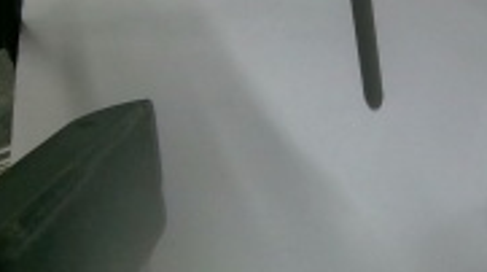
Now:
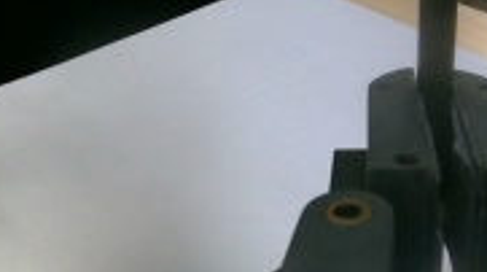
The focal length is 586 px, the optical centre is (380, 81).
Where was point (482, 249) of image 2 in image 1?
on the gripper
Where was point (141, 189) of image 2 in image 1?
out of view
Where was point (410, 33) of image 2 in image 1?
out of view
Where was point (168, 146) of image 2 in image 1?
out of view
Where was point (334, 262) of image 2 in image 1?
on the gripper
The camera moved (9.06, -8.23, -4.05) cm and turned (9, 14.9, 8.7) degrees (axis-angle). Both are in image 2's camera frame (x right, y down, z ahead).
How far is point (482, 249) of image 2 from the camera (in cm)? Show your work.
Match in image 1: it moves with the camera, so can't triangulate
Depth ≈ 7.8 cm
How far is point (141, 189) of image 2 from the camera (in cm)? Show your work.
Match in image 1: out of view, so can't triangulate
Depth ≈ 37.9 cm
